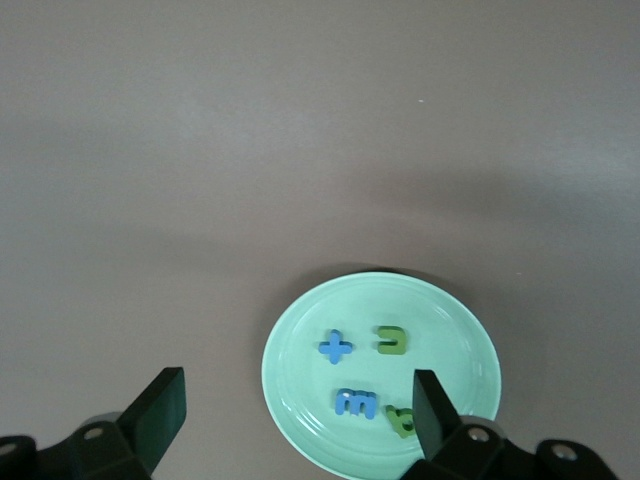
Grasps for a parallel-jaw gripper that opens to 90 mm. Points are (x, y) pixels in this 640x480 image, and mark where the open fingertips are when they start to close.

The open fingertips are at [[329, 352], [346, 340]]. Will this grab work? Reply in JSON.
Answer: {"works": false, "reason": "too_narrow"}

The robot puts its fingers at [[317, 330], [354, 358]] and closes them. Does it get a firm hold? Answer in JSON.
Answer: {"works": true}

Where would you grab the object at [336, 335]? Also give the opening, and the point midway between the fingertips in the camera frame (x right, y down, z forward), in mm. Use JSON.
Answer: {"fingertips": [[316, 326], [354, 360]], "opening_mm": 47, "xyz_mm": [11, 90, 350]}

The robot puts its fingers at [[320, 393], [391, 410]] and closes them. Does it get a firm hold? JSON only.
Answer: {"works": false, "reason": "blocked"}

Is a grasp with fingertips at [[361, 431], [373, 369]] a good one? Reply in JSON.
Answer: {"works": true}

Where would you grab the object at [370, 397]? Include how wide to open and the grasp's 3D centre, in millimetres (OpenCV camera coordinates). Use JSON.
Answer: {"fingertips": [[355, 426], [358, 371]], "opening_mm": 58, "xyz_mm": [31, 144, 359]}

